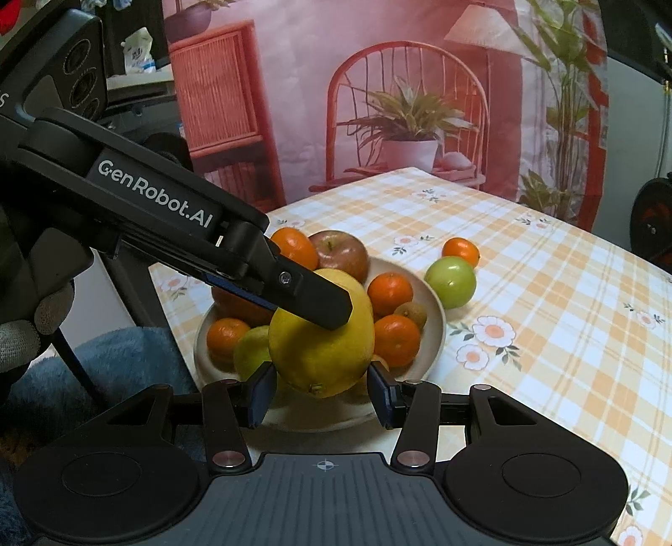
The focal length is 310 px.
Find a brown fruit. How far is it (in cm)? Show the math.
Pixel: (411, 310)
Opposite edges: (400, 305), (426, 320)
Size in pixels = sqrt((426 - 400)^2 + (320 - 305)^2) = 30 px
Physical size ≈ 2.3 cm
Depth = focal length * physical size / size in pixels = 310 * 2.3 / 30 = 23.8 cm
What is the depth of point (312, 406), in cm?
19.8
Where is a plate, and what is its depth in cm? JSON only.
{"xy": [292, 412], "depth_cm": 19.6}
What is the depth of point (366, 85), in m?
0.579
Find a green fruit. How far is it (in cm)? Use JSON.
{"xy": [451, 277], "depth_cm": 24.5}
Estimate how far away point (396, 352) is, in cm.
20.1
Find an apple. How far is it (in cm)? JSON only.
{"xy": [341, 251], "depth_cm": 26.1}
